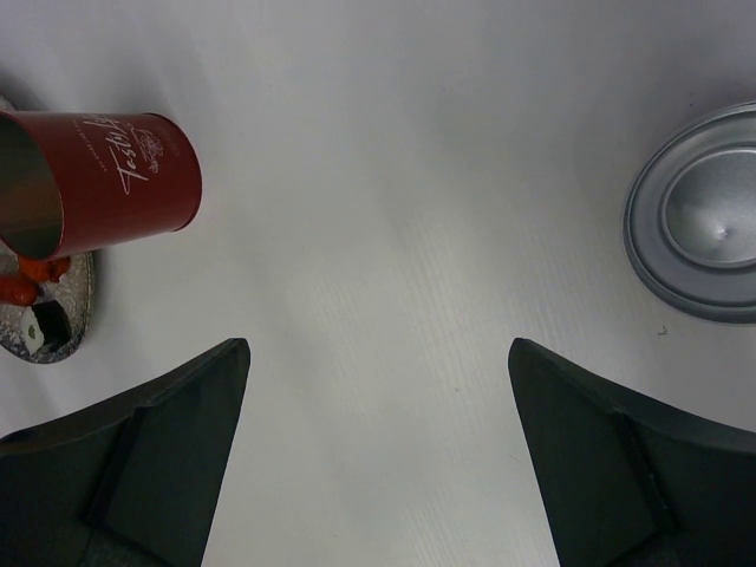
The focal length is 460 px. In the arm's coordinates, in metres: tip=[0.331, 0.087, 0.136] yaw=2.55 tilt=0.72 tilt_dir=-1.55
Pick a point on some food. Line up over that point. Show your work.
Food: pixel (45, 327)
Where the gripper would land: (481, 262)
Offset right in the image ≈ -0.390 m
Offset up in the image ≈ -0.095 m
Image right, in the arm's axes = (cos(yaw), sin(yaw)) = (cos(2.55), sin(2.55)) = (-0.830, 0.558)
Image up, in the arm's axes = (-sin(yaw), cos(yaw)) = (-0.558, -0.830)
Move = offset right × image right + offset up × image up = -0.390 × (-0.830, 0.558) + (-0.095) × (-0.558, -0.830) = (0.377, -0.139) m
New position = tip + move = (0.331, 0.087) + (0.377, -0.139) = (0.708, -0.052) m
Length of the move = √(0.377² + (-0.139)²) = 0.402 m
Lined up already (within 0.02 m)? 0.402 ≥ 0.02, so no
